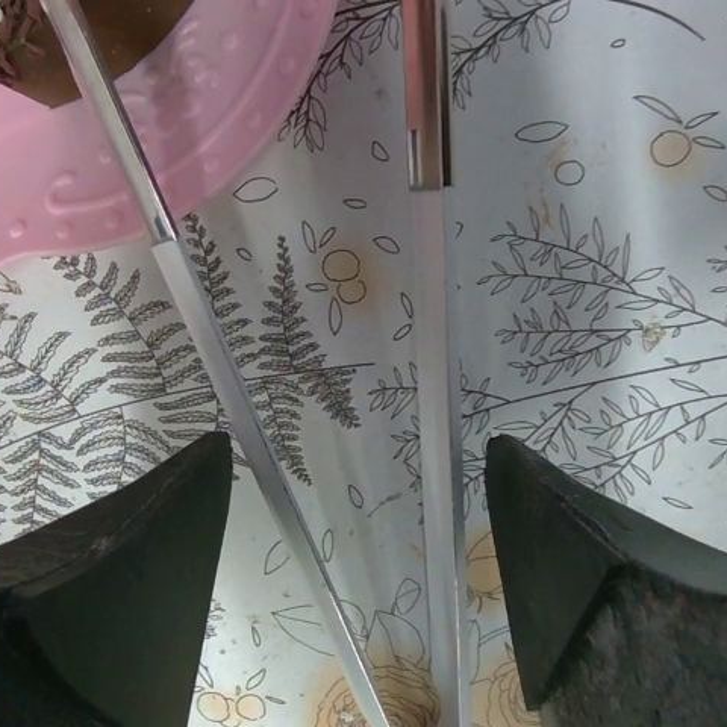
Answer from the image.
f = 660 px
Operator: Do we move right or left to line up with the chocolate cake?
Robot: Left, as far as I can tell.
